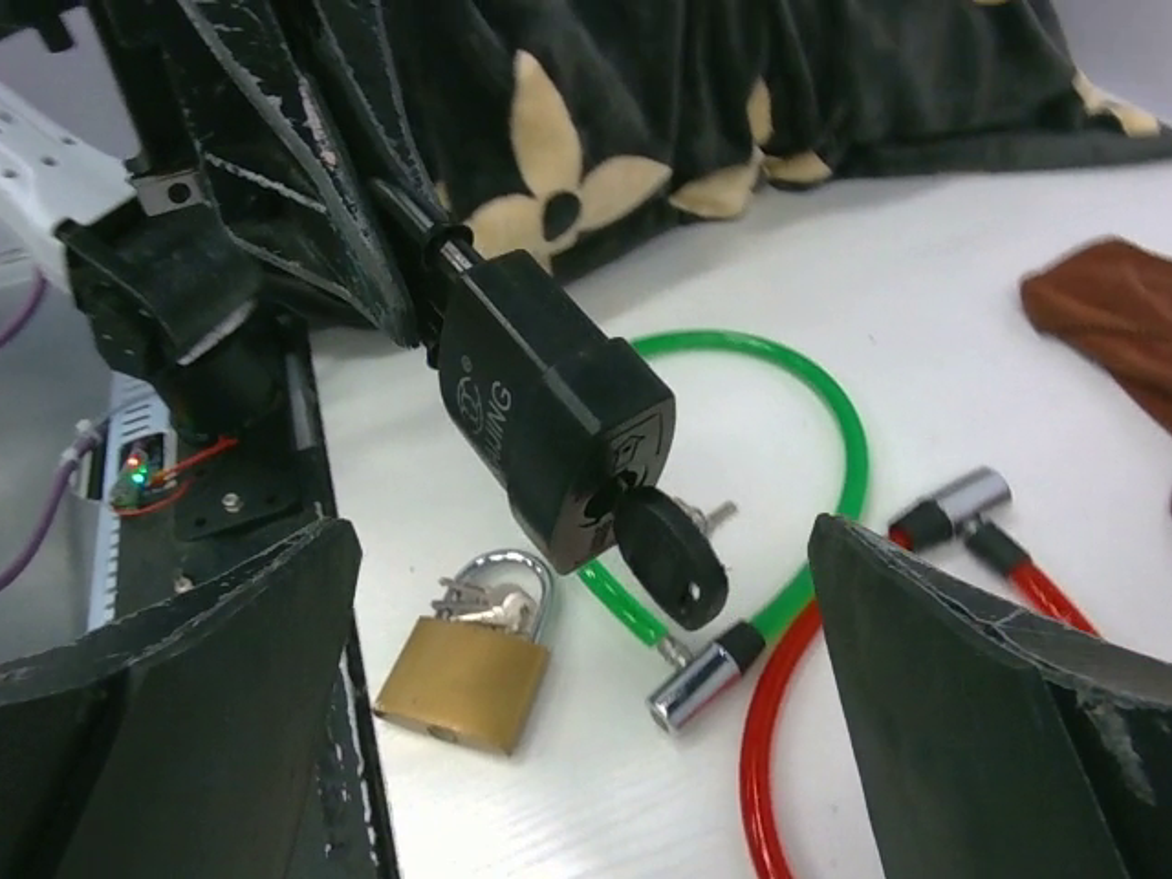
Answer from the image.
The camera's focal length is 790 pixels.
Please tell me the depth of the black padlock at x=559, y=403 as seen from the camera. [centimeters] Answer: 14.1 cm.
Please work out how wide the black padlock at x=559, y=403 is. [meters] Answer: 0.055 m.
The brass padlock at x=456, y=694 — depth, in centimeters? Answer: 34.8 cm.
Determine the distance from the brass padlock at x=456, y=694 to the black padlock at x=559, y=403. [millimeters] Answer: 245 mm.
